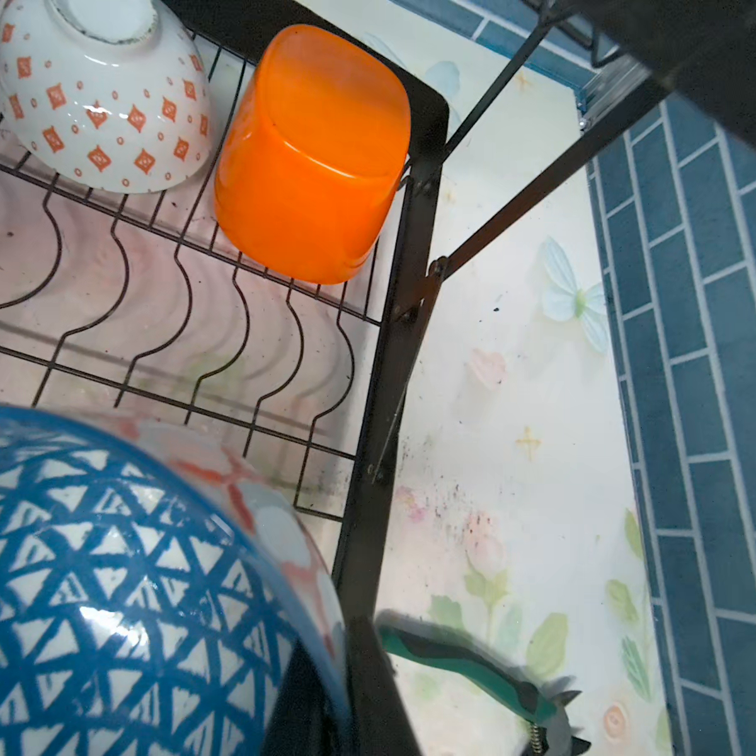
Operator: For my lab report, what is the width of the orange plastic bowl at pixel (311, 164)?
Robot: 89 millimeters
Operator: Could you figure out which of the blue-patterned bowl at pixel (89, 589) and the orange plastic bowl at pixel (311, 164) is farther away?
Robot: the orange plastic bowl
